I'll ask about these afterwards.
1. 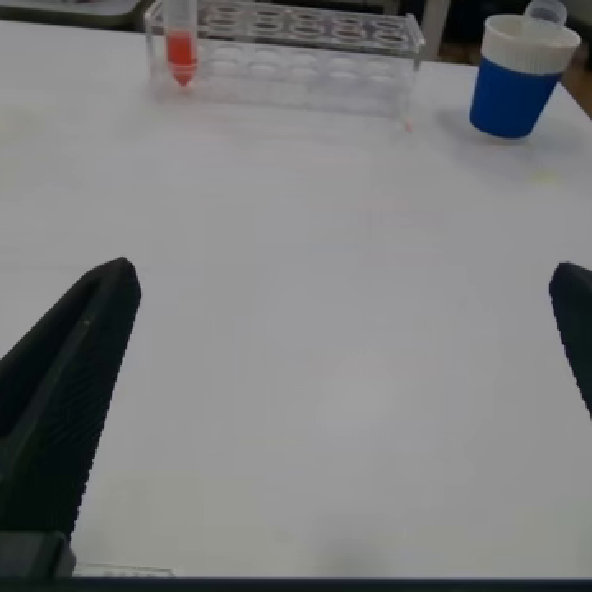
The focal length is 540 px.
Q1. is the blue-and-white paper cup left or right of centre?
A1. right

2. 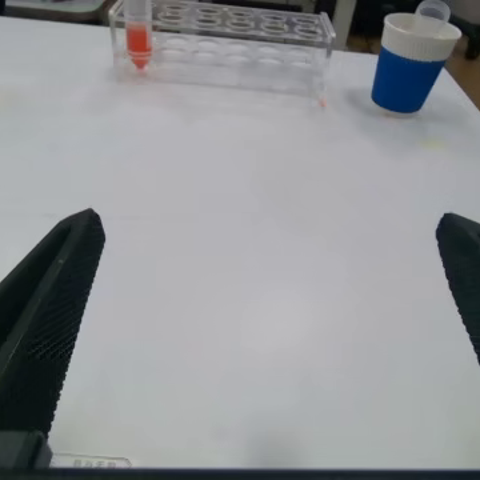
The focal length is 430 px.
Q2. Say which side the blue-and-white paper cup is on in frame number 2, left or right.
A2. right

